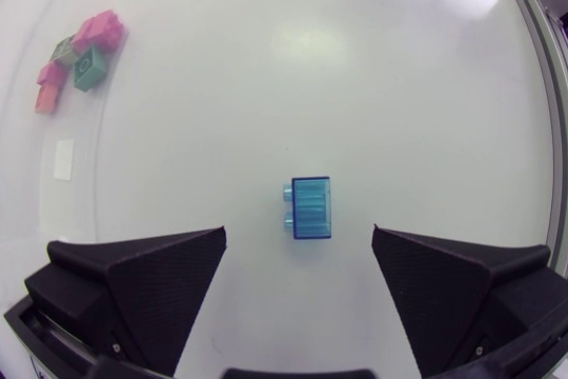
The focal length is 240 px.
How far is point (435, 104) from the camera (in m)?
0.15
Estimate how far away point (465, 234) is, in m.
0.14
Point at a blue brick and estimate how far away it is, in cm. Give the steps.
Location: (312, 206)
Endpoints: (306, 178), (308, 238)
Size in pixels = √((308 − 306)² + (238 − 178)²) = 60 px
Physical size ≈ 3.0 cm
Distance from the camera = focal length × physical size ÷ size in pixels = 240 × 3.0 ÷ 60 = 12.0 cm
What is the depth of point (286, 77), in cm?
15.6
